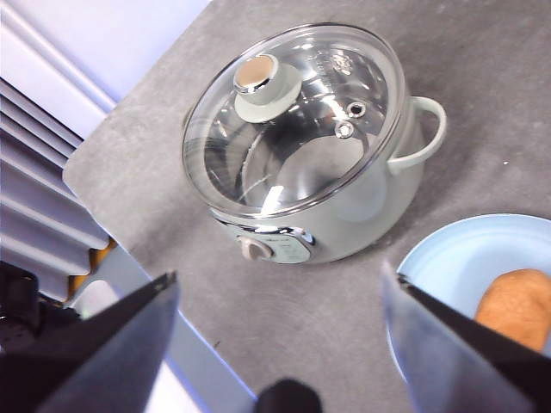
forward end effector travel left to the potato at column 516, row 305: 13.5 centimetres
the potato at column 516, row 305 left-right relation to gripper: Right
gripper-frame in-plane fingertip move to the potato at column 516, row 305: Right: 18.0 centimetres, down: 10.7 centimetres
